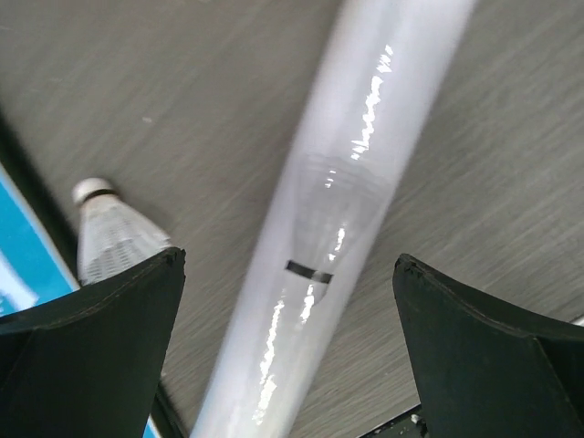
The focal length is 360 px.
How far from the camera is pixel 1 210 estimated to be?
0.303 metres

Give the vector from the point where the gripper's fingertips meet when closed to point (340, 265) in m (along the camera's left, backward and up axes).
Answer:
(-0.028, -0.043, -0.007)

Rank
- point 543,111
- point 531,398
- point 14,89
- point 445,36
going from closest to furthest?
point 531,398 → point 445,36 → point 543,111 → point 14,89

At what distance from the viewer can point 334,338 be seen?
0.862 feet

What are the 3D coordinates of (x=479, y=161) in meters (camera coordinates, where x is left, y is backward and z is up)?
(-0.116, -0.221, 0.035)

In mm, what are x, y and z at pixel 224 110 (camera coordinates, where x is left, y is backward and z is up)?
(49, -256, 77)

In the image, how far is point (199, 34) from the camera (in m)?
0.252

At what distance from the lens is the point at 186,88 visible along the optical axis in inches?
10.27

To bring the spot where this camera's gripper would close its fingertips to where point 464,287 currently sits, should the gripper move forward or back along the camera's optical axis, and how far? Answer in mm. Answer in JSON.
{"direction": "back", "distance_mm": 45}

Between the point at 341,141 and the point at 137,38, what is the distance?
0.626 ft

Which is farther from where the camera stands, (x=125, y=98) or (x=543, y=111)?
(x=125, y=98)

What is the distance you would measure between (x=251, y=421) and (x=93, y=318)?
0.547 ft

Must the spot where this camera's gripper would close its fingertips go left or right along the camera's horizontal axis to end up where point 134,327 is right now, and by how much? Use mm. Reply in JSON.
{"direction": "left", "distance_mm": 44}

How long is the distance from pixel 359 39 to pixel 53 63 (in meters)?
0.255

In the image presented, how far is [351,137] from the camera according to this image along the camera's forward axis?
6.98 inches

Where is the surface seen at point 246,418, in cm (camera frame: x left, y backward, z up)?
(2.8, -21.5, -12.1)

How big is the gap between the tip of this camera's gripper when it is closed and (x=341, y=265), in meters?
0.052

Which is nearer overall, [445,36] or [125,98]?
[445,36]

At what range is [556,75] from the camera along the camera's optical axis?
20.4 cm

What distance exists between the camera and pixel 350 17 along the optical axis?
7.00 inches

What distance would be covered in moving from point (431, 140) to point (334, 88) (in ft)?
0.271

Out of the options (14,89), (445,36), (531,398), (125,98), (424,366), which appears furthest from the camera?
(14,89)

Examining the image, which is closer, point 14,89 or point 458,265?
point 458,265

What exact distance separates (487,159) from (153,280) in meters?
0.203

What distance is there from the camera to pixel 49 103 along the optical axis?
11.46 inches

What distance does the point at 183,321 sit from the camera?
0.292 meters

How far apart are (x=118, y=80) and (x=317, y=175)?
19.3cm
